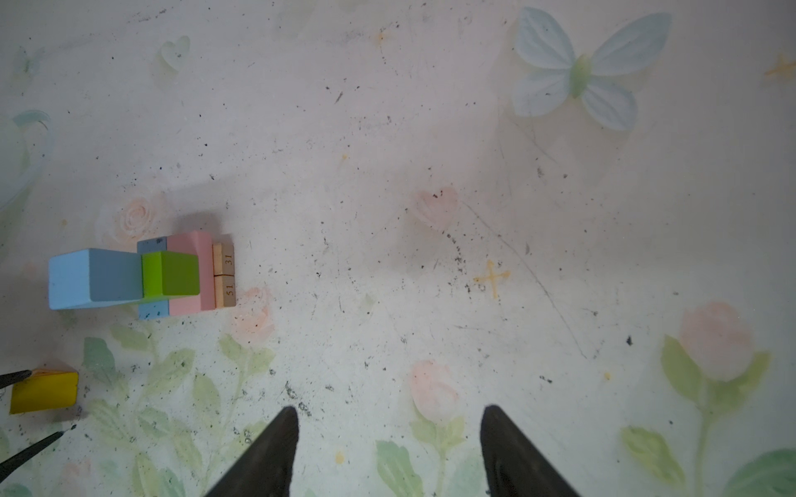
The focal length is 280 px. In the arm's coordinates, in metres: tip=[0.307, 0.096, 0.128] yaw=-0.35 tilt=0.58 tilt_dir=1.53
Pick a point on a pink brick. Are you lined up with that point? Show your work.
Pink brick: pixel (195, 242)
Where the gripper would land: (418, 348)
Gap right in the picture ≈ -0.170 m
Gap up in the picture ≈ 0.077 m
Picture right, in the arm's axes = (cos(yaw), sin(yaw)) = (cos(-0.35), sin(-0.35)) = (0.939, -0.343)
Picture up, in the arm's axes = (-sin(yaw), cos(yaw)) = (0.343, 0.939)
Move = gap right × picture right + gap up × picture up = -0.170 × (0.939, -0.343) + 0.077 × (0.343, 0.939) = (-0.133, 0.131) m
Target = tip + move = (0.307, 0.096) + (-0.133, 0.131) = (0.174, 0.227) m
Length of the move = √((-0.133)² + 0.131²) = 0.187 m
Lined up (within 0.02 m)? 0.187 ≥ 0.02, so no
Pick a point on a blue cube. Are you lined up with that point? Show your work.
Blue cube: pixel (95, 276)
Where the gripper would land: (418, 348)
Gap right in the picture ≈ -0.178 m
Gap up in the picture ≈ 0.051 m
Picture right, in the arm's axes = (cos(yaw), sin(yaw)) = (cos(-0.35), sin(-0.35)) = (0.939, -0.343)
Picture up, in the arm's axes = (-sin(yaw), cos(yaw)) = (0.343, 0.939)
Move = gap right × picture right + gap up × picture up = -0.178 × (0.939, -0.343) + 0.051 × (0.343, 0.939) = (-0.150, 0.109) m
Target = tip + move = (0.307, 0.096) + (-0.150, 0.109) = (0.157, 0.205) m
Length of the move = √((-0.150)² + 0.109²) = 0.185 m
Lined up (within 0.02 m)? 0.185 ≥ 0.02, so no
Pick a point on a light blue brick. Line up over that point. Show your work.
Light blue brick: pixel (153, 309)
Where the gripper would land: (418, 348)
Gap right in the picture ≈ -0.205 m
Gap up in the picture ≈ 0.028 m
Picture right, in the arm's axes = (cos(yaw), sin(yaw)) = (cos(-0.35), sin(-0.35)) = (0.939, -0.343)
Picture up, in the arm's axes = (-sin(yaw), cos(yaw)) = (0.343, 0.939)
Move = gap right × picture right + gap up × picture up = -0.205 × (0.939, -0.343) + 0.028 × (0.343, 0.939) = (-0.183, 0.097) m
Target = tip + move = (0.307, 0.096) + (-0.183, 0.097) = (0.124, 0.193) m
Length of the move = √((-0.183)² + 0.097²) = 0.207 m
Lined up before the move (within 0.02 m)? 0.207 ≥ 0.02, so no
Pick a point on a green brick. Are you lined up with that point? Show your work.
Green brick: pixel (170, 268)
Where the gripper would land: (418, 348)
Gap right in the picture ≈ -0.165 m
Gap up in the picture ≈ 0.057 m
Picture right, in the arm's axes = (cos(yaw), sin(yaw)) = (cos(-0.35), sin(-0.35)) = (0.939, -0.343)
Picture up, in the arm's axes = (-sin(yaw), cos(yaw)) = (0.343, 0.939)
Move = gap right × picture right + gap up × picture up = -0.165 × (0.939, -0.343) + 0.057 × (0.343, 0.939) = (-0.135, 0.110) m
Target = tip + move = (0.307, 0.096) + (-0.135, 0.110) = (0.172, 0.206) m
Length of the move = √((-0.135)² + 0.110²) = 0.174 m
Lined up (within 0.02 m)? 0.174 ≥ 0.02, so no
